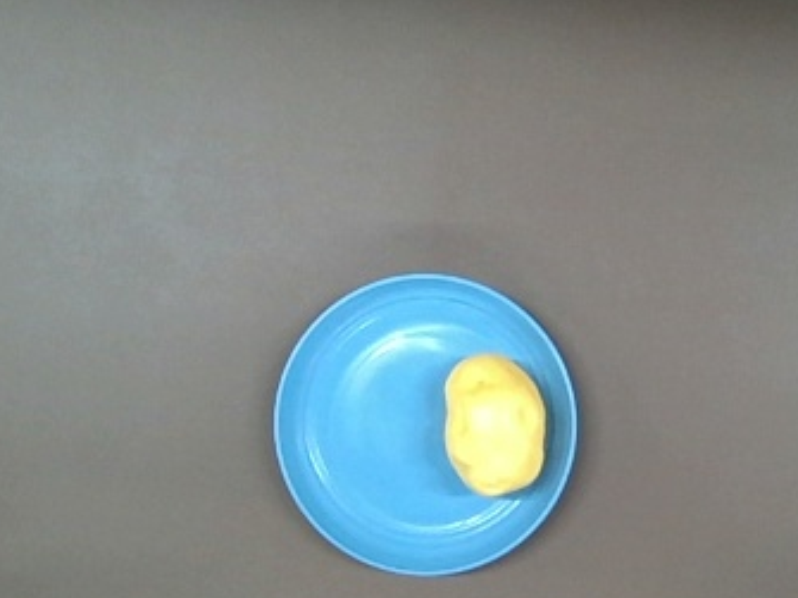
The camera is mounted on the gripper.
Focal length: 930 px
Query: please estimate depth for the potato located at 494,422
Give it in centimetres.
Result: About 53.2 centimetres
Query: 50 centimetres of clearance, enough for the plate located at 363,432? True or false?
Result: True
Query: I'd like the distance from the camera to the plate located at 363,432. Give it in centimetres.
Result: About 62.0 centimetres
